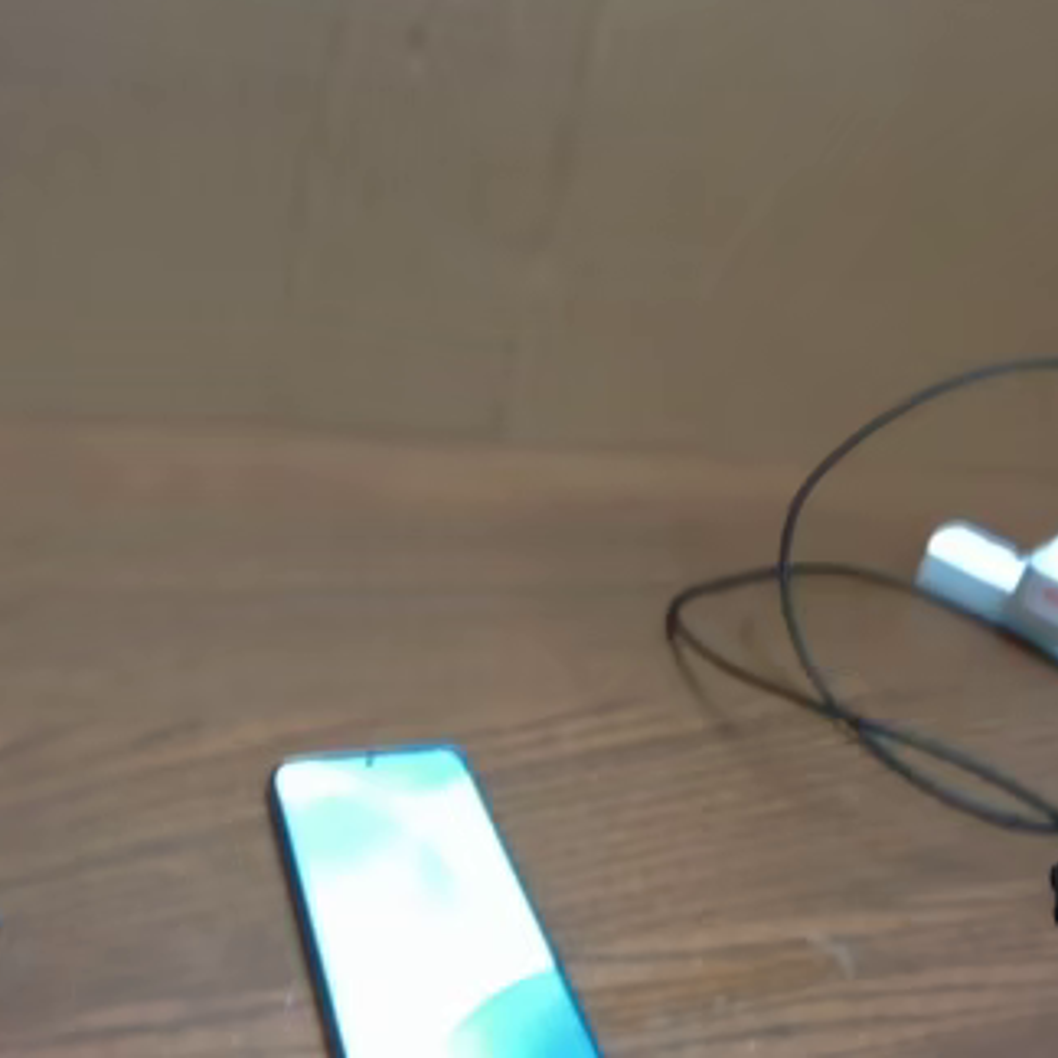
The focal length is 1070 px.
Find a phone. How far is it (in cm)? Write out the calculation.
Position in the image: (439, 977)
Opposite edges: (304, 940), (520, 889)
Size in the image = √((520 − 304)² + (940 − 889)²) = 222 px
Physical size ≈ 7.3 cm
Distance = focal length × physical size ÷ size in the image = 1070 × 7.3 ÷ 222 = 35.2 cm
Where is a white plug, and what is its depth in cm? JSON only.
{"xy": [1056, 595], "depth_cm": 57.8}
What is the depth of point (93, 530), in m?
0.505
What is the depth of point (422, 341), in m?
0.651
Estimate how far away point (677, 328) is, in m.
0.706
